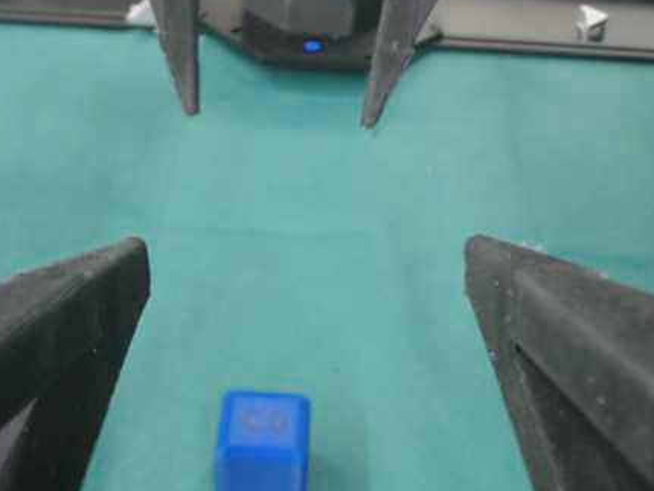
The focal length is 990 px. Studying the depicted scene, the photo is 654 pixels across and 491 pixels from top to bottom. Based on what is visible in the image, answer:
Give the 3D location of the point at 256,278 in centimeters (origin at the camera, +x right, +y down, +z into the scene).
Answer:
(-3.9, 1.8, 55.8)

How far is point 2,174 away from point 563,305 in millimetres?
544

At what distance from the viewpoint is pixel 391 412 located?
0.49 m

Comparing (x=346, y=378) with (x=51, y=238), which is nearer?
(x=346, y=378)

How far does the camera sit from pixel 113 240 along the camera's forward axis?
1.868 ft

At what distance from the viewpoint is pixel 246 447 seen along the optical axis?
16.26 inches

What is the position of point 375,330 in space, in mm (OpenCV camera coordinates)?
(26, 46, 537)

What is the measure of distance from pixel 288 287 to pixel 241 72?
226 mm

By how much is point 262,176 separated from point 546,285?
515mm

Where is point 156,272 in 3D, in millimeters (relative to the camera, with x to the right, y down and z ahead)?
(-95, 15, 553)

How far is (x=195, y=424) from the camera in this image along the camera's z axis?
1.564 feet

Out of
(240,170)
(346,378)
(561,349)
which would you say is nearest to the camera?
(561,349)

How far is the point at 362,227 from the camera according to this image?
23.64 inches

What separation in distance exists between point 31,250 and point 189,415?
14.8 cm

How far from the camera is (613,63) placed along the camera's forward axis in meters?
0.78

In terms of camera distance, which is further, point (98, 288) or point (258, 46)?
point (258, 46)

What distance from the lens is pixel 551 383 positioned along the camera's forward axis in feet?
0.42

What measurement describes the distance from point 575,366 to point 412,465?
37.5cm

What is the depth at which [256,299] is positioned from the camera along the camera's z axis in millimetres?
545

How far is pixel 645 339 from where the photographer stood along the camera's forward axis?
0.331 ft

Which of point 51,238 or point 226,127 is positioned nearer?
point 51,238

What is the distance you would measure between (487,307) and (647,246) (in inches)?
19.52

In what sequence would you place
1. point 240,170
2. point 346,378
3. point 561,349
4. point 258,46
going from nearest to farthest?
point 561,349, point 346,378, point 240,170, point 258,46
